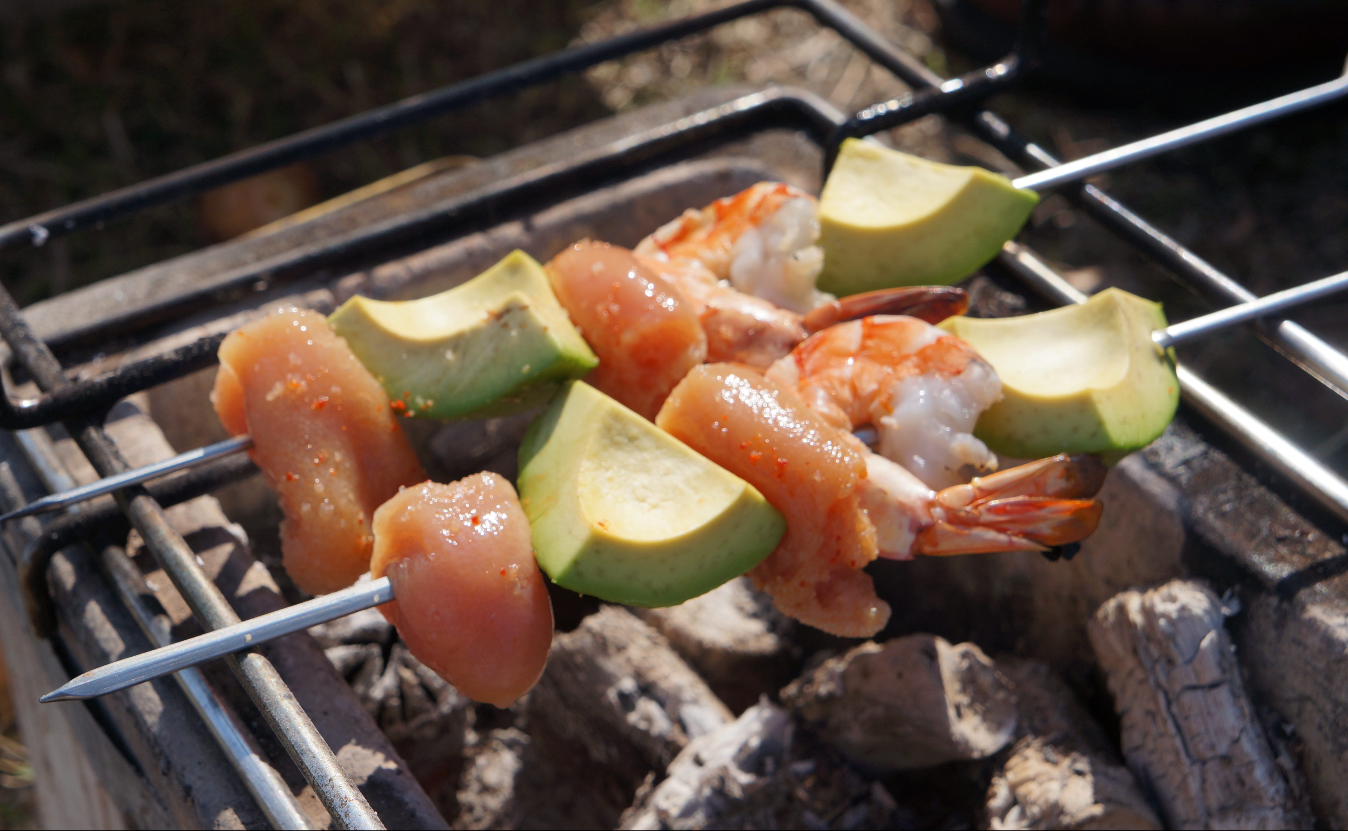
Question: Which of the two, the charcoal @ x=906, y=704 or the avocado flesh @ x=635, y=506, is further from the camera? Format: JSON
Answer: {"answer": "charcoal"}

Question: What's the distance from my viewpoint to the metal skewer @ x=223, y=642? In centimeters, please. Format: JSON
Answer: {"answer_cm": 24.7}

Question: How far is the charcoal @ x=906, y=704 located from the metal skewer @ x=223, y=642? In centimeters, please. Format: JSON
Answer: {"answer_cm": 14.7}

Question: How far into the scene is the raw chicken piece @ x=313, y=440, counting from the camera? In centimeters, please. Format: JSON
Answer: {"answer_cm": 28.2}

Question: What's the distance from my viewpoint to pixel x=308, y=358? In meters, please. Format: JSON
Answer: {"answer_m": 0.284}

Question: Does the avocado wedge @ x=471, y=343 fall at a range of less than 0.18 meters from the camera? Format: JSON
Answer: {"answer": false}

